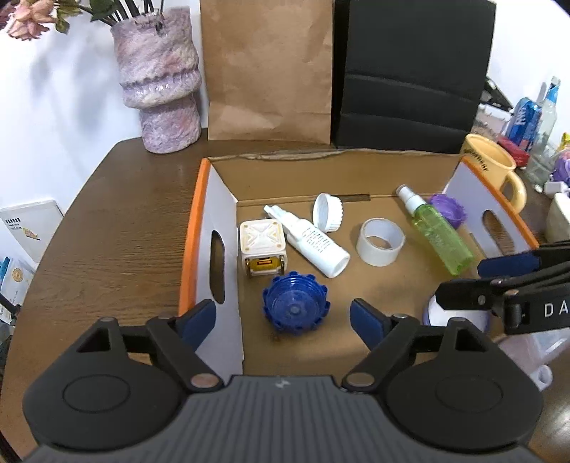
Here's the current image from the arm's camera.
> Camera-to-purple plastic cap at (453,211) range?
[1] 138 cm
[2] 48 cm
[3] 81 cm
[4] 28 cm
4
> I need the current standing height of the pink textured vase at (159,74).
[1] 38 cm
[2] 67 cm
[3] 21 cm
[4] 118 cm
3
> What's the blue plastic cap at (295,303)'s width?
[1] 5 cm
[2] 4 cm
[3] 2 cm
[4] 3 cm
1
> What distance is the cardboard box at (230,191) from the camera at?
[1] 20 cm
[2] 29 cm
2
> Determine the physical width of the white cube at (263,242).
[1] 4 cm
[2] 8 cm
1
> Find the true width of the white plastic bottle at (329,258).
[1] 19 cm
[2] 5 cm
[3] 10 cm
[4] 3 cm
4
